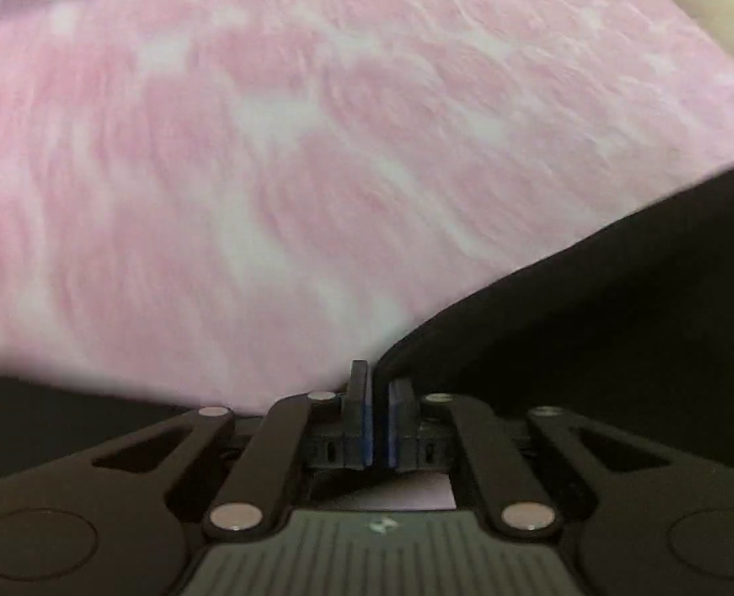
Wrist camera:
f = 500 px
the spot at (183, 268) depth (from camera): 30.2 centimetres
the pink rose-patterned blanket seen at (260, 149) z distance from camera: 35.9 centimetres
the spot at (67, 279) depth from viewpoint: 28.0 centimetres
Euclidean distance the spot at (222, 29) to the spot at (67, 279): 28.6 centimetres
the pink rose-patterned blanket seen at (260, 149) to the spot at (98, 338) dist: 18.4 centimetres
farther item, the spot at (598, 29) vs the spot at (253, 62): the spot at (598, 29)
